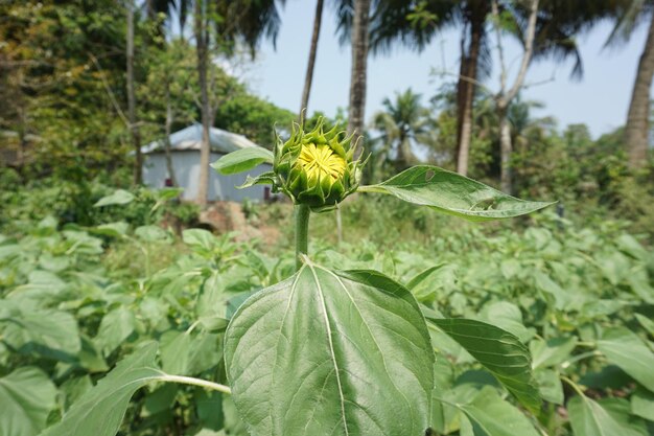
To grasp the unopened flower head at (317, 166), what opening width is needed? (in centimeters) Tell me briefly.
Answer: The unopened flower head at (317, 166) is roughly 7.1 centimetres across.
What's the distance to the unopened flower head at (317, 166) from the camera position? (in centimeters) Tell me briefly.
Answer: The unopened flower head at (317, 166) sits 34.4 centimetres from the camera.
